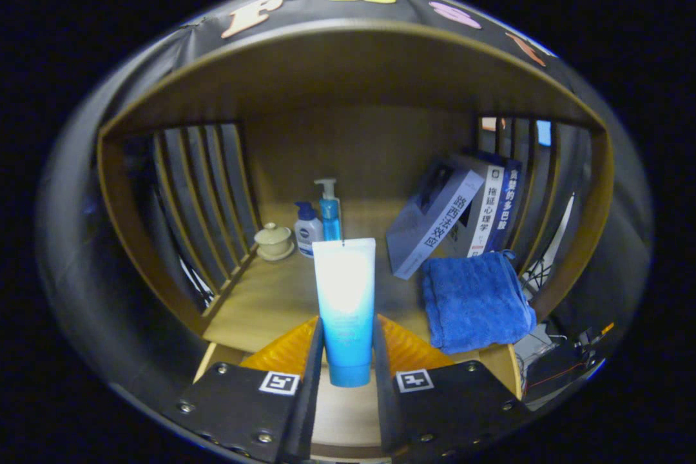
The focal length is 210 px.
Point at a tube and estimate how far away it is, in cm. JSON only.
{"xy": [345, 310], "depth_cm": 12.7}
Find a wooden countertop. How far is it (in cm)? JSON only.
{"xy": [267, 303], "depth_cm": 34.5}
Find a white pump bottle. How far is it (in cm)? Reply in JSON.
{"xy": [308, 231], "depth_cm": 41.8}
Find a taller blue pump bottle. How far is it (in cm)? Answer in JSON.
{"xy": [330, 212], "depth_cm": 40.8}
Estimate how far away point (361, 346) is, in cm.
12.4
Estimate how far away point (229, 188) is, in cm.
36.0
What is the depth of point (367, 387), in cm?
29.9
